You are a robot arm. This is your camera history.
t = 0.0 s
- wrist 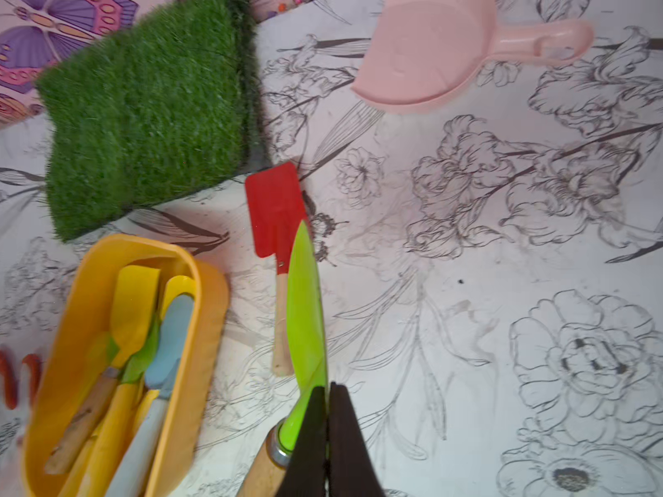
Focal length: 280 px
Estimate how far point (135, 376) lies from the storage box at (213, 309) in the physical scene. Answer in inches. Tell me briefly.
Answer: The distance is about 4.4 inches.
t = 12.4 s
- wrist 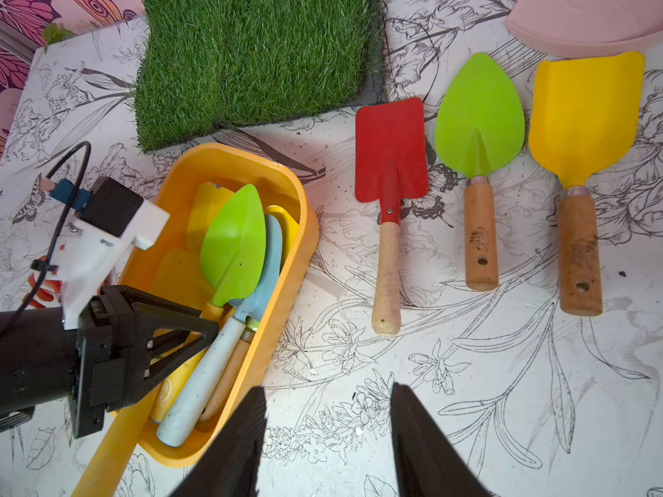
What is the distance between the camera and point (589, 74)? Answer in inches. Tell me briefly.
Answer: The camera is 8.6 inches from point (589, 74).
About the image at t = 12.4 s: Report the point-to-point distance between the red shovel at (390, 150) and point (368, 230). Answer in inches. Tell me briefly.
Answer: About 2.9 inches.
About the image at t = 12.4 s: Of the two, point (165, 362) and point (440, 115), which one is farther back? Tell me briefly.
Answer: Point (440, 115) is deeper.
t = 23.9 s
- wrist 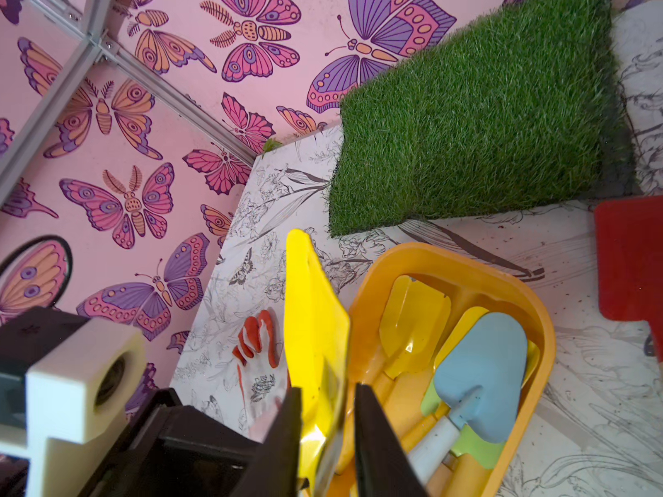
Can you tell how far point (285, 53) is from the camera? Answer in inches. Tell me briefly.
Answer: Somewhere near 19.7 inches.
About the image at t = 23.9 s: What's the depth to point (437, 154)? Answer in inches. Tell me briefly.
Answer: Estimated at 13.6 inches.
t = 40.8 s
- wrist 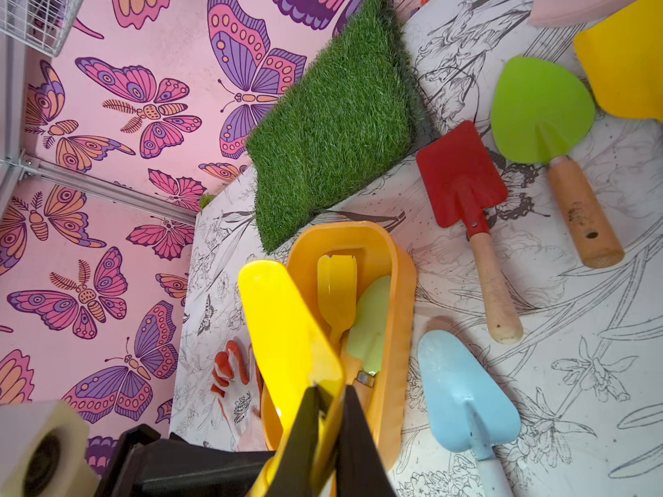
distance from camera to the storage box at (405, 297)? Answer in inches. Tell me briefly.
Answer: That's 10.6 inches.
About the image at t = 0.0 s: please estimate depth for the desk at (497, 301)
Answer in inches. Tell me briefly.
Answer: It's about 9.7 inches away.
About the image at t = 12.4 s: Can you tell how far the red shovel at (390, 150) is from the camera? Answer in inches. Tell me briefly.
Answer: It's roughly 10.4 inches from the lens.
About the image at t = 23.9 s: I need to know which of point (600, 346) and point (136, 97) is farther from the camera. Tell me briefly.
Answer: It's point (136, 97).
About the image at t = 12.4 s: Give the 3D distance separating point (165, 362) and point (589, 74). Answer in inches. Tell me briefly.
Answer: Looks like 15.2 inches.
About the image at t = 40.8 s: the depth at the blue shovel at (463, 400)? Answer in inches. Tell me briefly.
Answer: About 9.8 inches.
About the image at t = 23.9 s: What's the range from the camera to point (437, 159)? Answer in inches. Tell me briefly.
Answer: 13.5 inches.
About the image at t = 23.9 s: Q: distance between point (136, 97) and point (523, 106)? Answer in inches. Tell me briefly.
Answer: Somewhere around 29.7 inches.
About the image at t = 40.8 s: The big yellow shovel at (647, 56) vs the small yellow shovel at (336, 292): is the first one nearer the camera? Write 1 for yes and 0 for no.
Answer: 1
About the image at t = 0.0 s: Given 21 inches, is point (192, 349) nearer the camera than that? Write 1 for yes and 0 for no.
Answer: 1
